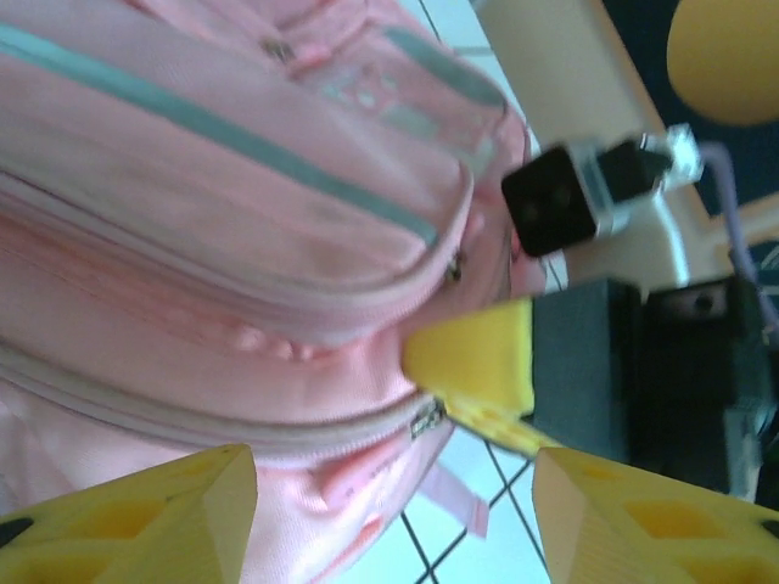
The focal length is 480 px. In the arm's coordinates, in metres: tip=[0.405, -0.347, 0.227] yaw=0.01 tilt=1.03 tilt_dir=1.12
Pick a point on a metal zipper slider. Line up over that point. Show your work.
Metal zipper slider: pixel (431, 416)
Where the gripper would land: (154, 490)
Gap right in the image ≈ 0.044 m
Gap up in the image ≈ 0.020 m
Image right, in the arm's axes = (cos(yaw), sin(yaw)) = (cos(0.01), sin(0.01)) = (1.000, 0.010)
Image up, in the arm's axes = (-sin(yaw), cos(yaw)) = (-0.010, 1.000)
Move = gap right · image right + gap up · image up = 0.044 · (1.000, 0.010) + 0.020 · (-0.010, 1.000) = (0.044, 0.020) m
New position = tip + move = (0.405, -0.347) + (0.044, 0.020) = (0.449, -0.327) m
Distance to move = √(0.044² + 0.020²) = 0.048 m
Already lined up (within 0.02 m)? 0.048 ≥ 0.02, so no
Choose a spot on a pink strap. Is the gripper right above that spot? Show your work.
Pink strap: pixel (442, 487)
Where the gripper would land: (154, 490)
Gap right in the image ≈ 0.199 m
Gap up in the image ≈ 0.006 m
Image right, in the arm's axes = (cos(yaw), sin(yaw)) = (cos(0.01), sin(0.01)) = (1.000, 0.010)
Image up, in the arm's axes = (-sin(yaw), cos(yaw)) = (-0.010, 1.000)
Move = gap right · image right + gap up · image up = 0.199 · (1.000, 0.010) + 0.006 · (-0.010, 1.000) = (0.199, 0.008) m
New position = tip + move = (0.405, -0.347) + (0.199, 0.008) = (0.604, -0.339) m
Distance to move = √(0.199² + 0.008²) = 0.199 m
Lined up (within 0.02 m)? 0.199 ≥ 0.02, so no
